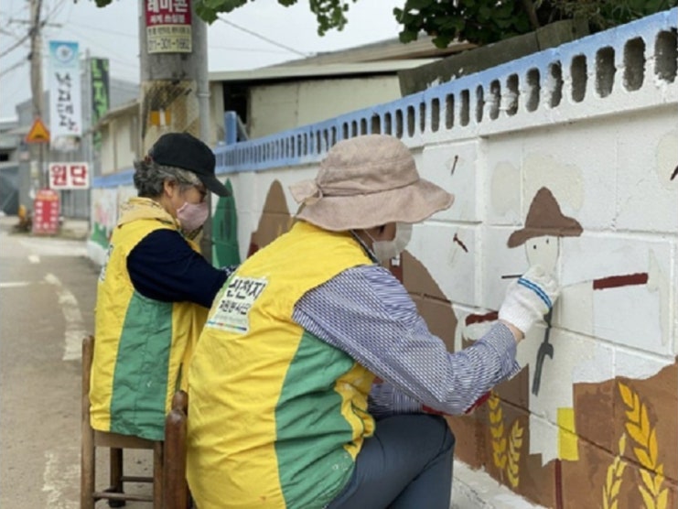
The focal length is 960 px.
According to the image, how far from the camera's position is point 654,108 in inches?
99.3

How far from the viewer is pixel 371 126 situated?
478 cm

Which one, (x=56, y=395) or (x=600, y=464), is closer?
(x=600, y=464)

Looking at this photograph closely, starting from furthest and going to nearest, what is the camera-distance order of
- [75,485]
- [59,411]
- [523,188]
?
[59,411] > [75,485] > [523,188]

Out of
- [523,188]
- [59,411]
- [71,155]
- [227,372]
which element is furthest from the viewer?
[71,155]

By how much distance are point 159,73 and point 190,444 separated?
13.9ft

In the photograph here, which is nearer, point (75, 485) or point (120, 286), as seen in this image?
point (120, 286)

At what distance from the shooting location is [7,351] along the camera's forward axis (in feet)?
28.7

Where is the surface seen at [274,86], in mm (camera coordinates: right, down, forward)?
(-838, -2197, 12531)

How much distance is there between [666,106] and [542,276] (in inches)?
28.5

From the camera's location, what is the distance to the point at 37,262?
19031 mm

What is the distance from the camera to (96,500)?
4.13m

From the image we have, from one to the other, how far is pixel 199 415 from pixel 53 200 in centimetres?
2847

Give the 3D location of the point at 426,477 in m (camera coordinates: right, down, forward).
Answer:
(0.26, 0.65, 2.80)

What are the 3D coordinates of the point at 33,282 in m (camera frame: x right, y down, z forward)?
(-4.73, 0.43, 14.84)

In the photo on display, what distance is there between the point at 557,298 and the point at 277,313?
1.01 meters

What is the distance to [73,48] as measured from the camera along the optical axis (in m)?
26.0

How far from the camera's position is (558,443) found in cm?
309

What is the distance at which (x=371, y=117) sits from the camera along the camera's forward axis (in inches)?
187

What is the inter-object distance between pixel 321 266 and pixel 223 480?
0.63 meters

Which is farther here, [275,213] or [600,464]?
[275,213]

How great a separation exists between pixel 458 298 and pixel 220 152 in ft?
17.4

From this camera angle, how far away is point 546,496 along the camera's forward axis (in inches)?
125
